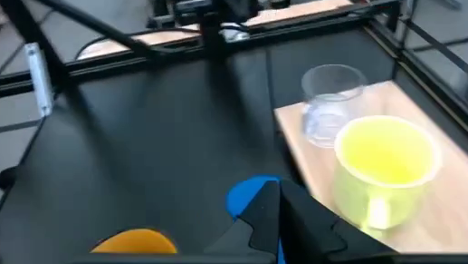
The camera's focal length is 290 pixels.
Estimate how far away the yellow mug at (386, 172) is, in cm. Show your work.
Actual size: about 10.8 cm
Opposite edges: (386, 228), (388, 116)
Size in the image = sqrt((388 - 386)^2 + (228 - 116)^2) = 112 px
Depth = focal length * actual size / size in the image = 290 * 10.8 / 112 = 28.0 cm
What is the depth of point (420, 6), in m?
2.433
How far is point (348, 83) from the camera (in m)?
0.355
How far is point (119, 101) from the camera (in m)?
0.610
